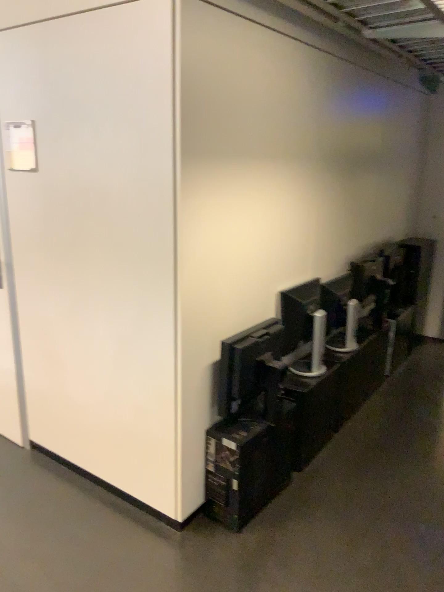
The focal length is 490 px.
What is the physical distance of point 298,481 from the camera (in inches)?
98.3

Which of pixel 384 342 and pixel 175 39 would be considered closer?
pixel 175 39

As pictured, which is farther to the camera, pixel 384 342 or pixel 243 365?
pixel 384 342

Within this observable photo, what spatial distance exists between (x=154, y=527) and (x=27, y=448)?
0.98 metres

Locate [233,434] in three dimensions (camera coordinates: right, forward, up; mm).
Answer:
(53, 2117, -622)

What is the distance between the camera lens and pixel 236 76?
1959mm

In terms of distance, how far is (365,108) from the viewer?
10.0 feet

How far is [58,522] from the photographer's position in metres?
2.18

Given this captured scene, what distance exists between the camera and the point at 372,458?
2682 mm

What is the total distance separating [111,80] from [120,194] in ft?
1.35

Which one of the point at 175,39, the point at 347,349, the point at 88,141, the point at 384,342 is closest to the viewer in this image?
the point at 175,39

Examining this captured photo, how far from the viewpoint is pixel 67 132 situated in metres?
2.03

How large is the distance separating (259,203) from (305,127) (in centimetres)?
53

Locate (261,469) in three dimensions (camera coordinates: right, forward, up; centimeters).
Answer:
(18, 227, -83)

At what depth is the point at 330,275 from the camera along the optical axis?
10.0 feet

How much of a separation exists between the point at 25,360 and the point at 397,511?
6.48 ft

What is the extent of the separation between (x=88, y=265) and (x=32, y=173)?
0.52m

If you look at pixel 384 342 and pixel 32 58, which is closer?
pixel 32 58

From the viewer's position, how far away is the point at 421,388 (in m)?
3.49

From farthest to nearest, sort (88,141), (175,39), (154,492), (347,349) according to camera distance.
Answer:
(347,349)
(154,492)
(88,141)
(175,39)

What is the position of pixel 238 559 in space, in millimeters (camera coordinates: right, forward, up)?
(69, 1997, -1090)

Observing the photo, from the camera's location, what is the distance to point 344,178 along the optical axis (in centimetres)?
302

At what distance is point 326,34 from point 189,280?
1.50 meters
